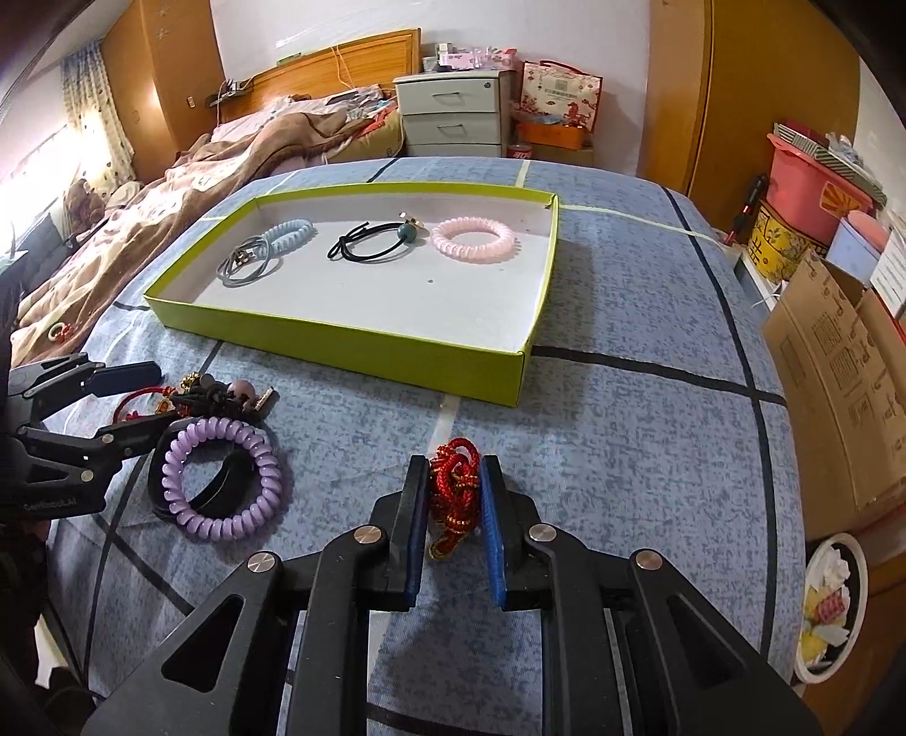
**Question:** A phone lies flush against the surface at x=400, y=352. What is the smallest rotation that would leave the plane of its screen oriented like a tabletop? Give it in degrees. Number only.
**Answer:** 90

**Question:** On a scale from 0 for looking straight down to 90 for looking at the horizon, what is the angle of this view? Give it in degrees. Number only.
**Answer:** 39

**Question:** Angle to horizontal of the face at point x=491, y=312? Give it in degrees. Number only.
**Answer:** 0

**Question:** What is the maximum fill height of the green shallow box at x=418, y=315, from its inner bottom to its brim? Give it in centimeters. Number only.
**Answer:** 3.1

